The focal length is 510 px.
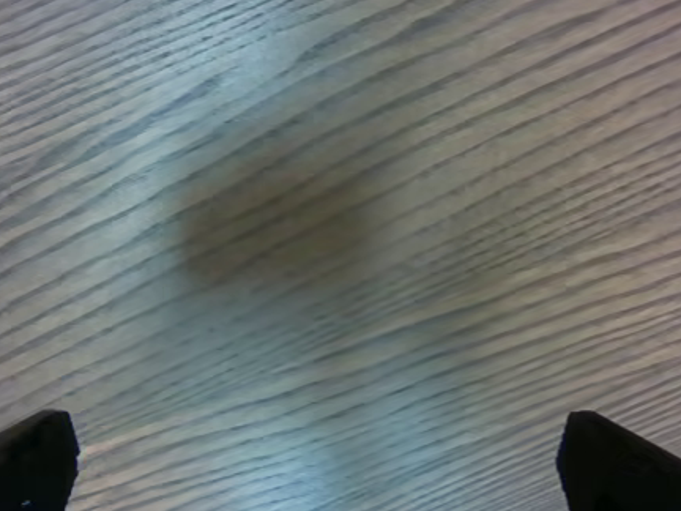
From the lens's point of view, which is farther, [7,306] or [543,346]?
[543,346]

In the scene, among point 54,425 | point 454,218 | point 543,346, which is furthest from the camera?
point 543,346

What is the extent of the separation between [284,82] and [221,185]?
46 millimetres

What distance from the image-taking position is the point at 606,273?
0.230 m

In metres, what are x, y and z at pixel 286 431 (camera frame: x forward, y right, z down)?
(0.227, -0.024, 0.078)

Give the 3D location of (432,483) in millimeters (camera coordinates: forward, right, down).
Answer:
(244, 43, 107)

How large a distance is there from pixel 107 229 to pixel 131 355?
0.054 meters

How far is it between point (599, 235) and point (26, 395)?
253mm

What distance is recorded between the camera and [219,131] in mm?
193

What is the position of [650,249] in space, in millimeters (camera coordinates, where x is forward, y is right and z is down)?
(230, 135, -2)

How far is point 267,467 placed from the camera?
0.230m

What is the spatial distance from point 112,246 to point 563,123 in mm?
187

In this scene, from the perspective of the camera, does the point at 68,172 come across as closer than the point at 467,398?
Yes

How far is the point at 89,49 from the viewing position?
0.179m

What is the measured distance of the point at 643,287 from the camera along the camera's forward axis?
23.4 cm

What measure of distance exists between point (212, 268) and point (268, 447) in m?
0.086

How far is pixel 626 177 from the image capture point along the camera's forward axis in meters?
0.220

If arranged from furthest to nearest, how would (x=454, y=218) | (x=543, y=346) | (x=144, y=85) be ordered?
(x=543, y=346) → (x=454, y=218) → (x=144, y=85)

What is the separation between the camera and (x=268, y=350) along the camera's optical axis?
8.53 inches

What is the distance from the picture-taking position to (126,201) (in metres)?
0.194

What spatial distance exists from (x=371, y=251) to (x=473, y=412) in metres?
0.091

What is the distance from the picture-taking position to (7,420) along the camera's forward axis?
20.8cm

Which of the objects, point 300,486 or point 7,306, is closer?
point 7,306
